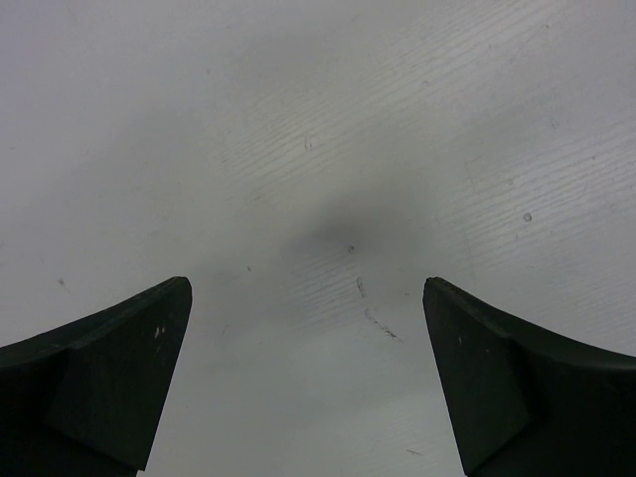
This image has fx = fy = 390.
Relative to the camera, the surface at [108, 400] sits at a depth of 9 centimeters.
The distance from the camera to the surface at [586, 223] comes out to 19 centimeters.
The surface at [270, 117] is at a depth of 21 centimeters.
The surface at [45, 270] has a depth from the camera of 25 centimeters.
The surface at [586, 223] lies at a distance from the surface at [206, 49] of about 22 centimeters.
